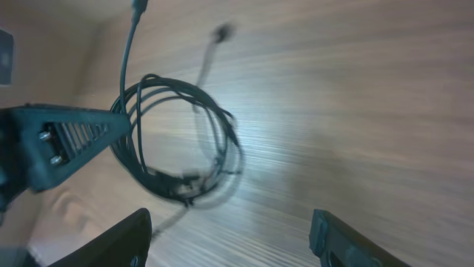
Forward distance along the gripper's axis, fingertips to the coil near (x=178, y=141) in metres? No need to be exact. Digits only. 0.34
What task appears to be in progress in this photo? A cable appears to be being handled above a wooden surface.
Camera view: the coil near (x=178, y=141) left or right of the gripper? left
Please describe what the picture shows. The picture shows a dark looped cable beside a teal and black device at the left, above a brown wooden surface, with two dark gripper tips at the bottom edge.
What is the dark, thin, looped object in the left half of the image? It appears to be a coiled cable or cord.
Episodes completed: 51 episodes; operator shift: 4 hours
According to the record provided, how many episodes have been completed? The record states that 51 episodes have been completed.
